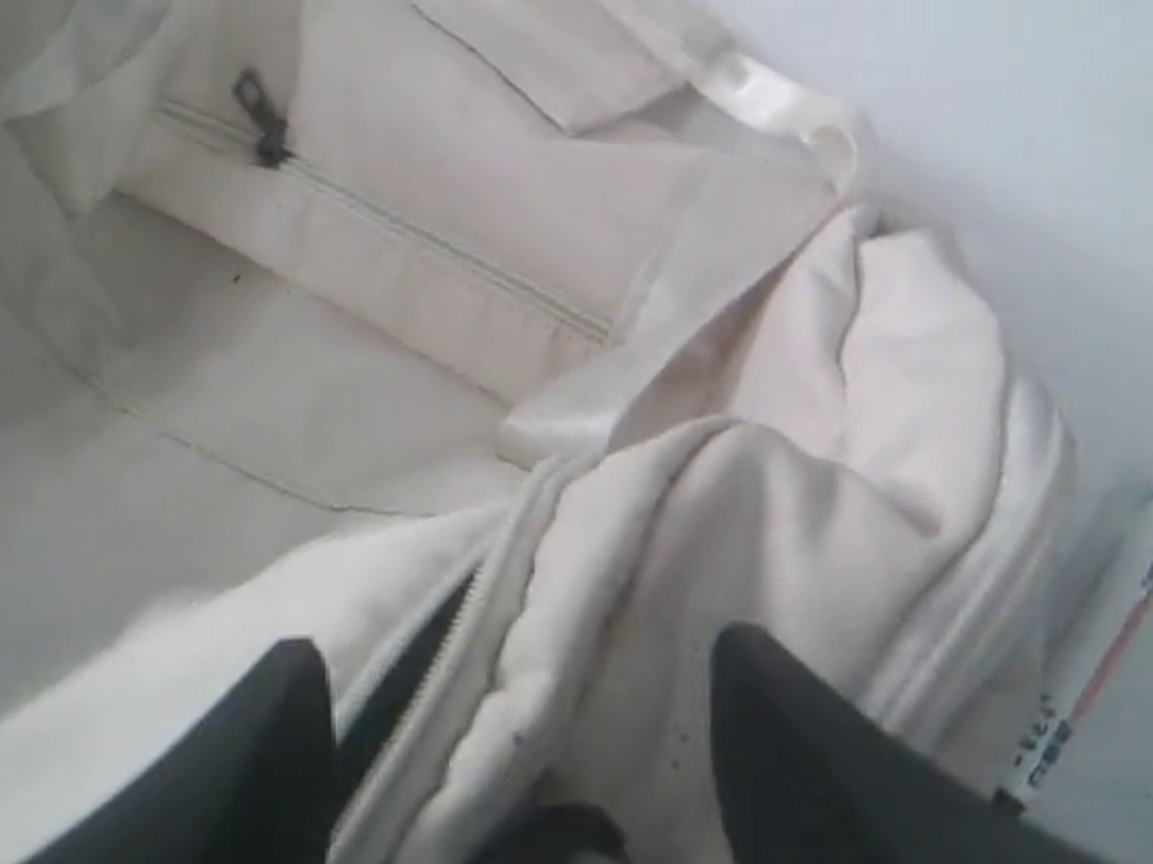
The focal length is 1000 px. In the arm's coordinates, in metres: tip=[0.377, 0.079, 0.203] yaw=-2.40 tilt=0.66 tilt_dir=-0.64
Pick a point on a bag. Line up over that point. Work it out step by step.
Bag: at (535, 387)
Going straight down, the gripper lands at: (579, 737)
Error right in the picture ≈ -0.011 m
Error up in the picture ≈ 0.104 m
Picture right, in the arm's axes = (cos(yaw), sin(yaw)) = (cos(-2.40), sin(-2.40)) = (-0.737, -0.675)
Picture up, in the arm's axes = (-sin(yaw), cos(yaw)) = (0.675, -0.737)
Move = error right · picture right + error up · picture up = -0.011 · (-0.737, -0.675) + 0.104 · (0.675, -0.737) = (0.078, -0.069) m
New position = tip + move = (0.377, 0.079) + (0.078, -0.069) = (0.455, 0.010) m
Length of the move = √(0.078² + (-0.069)²) = 0.104 m
Lined up before moving (within 0.02 m)? 0.104 ≥ 0.02, so no
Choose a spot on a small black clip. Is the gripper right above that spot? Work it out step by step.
Small black clip: at (251, 92)
Going straight down, the gripper lands at: (579, 737)
Error right in the picture ≈ -0.108 m
Error up in the picture ≈ 0.212 m
Picture right, in the arm's axes = (cos(yaw), sin(yaw)) = (cos(-2.40), sin(-2.40)) = (-0.737, -0.675)
Picture up, in the arm's axes = (-sin(yaw), cos(yaw)) = (0.675, -0.737)
Move = error right · picture right + error up · picture up = -0.108 · (-0.737, -0.675) + 0.212 · (0.675, -0.737) = (0.223, -0.083) m
New position = tip + move = (0.377, 0.079) + (0.223, -0.083) = (0.600, -0.004) m
Length of the move = √(0.223² + (-0.083)²) = 0.238 m
Lined up (within 0.02 m)? 0.238 ≥ 0.02, so no
